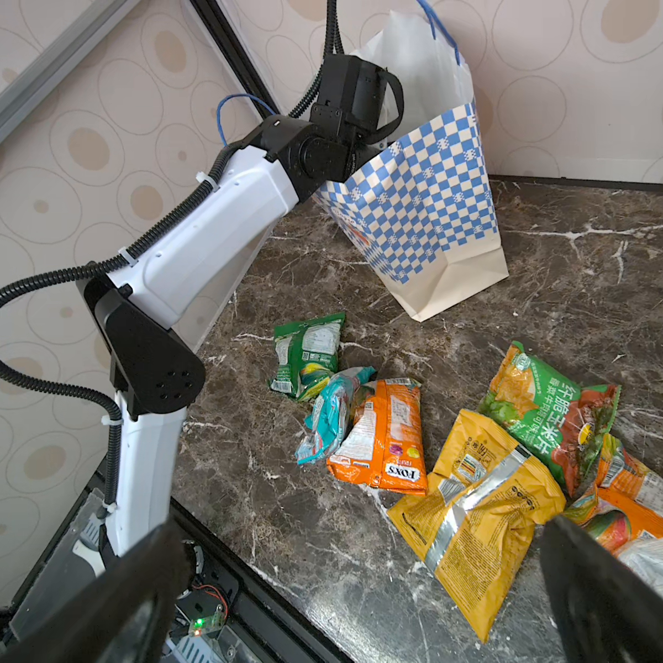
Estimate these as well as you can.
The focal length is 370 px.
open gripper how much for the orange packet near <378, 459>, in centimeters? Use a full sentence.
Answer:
The estimated width of the orange packet near <378, 459> is 10.3 centimeters.
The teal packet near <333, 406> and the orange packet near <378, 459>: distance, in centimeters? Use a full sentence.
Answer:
The teal packet near <333, 406> and the orange packet near <378, 459> sit about 8.4 centimeters from each other.
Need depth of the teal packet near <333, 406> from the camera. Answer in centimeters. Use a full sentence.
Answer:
The estimated depth of the teal packet near <333, 406> from the camera is 47.6 centimeters.
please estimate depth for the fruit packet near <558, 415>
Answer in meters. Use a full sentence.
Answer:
In camera coordinates, the fruit packet near <558, 415> has a depth of 0.428 meters.
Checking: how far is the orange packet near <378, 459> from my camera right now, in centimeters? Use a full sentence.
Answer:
The camera is separated from the orange packet near <378, 459> by 47.3 centimeters.
